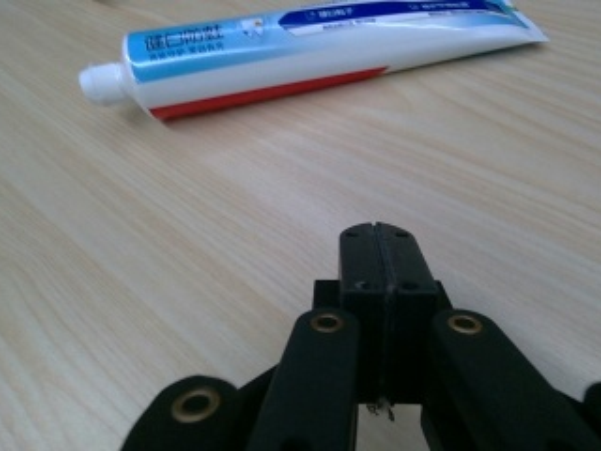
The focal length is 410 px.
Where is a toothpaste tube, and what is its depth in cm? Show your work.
Pixel: (310, 47)
Endpoints: (82, 86), (530, 21)
Size in the image = sqrt((530 - 82)**2 + (86 - 21)**2) = 453 px
Real size ~ 20.8 cm
Distance from the camera = focal length * real size / size in the image = 410 * 20.8 / 453 = 18.8 cm
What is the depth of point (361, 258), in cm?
8.8
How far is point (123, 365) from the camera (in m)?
0.138
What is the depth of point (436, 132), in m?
0.174
